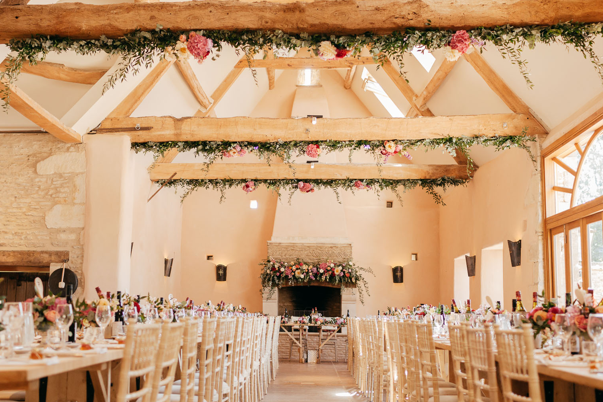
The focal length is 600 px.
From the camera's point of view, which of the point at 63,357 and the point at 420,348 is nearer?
the point at 63,357

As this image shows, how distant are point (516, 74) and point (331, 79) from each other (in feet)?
23.9

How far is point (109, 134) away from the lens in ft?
26.4

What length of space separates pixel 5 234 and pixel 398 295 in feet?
28.5

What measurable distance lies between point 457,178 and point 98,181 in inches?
245

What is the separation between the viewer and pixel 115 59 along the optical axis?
779 cm

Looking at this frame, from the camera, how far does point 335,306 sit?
13.6 m

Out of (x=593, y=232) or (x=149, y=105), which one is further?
(x=149, y=105)

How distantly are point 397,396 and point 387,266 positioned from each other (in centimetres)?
926

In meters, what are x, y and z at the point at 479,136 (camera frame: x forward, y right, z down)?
(7.89, 2.31, -0.84)

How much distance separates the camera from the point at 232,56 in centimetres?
957

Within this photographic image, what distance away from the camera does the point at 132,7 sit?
16.1ft

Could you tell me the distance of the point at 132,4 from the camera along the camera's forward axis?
193 inches

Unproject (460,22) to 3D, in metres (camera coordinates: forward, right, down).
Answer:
(4.89, 1.27, -1.43)

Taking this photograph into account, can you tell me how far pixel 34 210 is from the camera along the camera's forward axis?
776cm

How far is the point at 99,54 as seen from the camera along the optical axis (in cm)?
800

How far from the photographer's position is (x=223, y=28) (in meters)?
4.93

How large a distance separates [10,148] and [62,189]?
35.0 inches

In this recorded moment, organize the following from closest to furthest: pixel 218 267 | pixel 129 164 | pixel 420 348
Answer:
pixel 420 348, pixel 129 164, pixel 218 267

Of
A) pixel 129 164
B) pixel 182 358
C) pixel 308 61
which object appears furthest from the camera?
pixel 308 61

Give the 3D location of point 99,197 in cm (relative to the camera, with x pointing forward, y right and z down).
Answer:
(790, -270, -5)

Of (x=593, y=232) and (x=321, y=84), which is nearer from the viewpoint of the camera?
(x=593, y=232)

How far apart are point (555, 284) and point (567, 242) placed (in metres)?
0.63
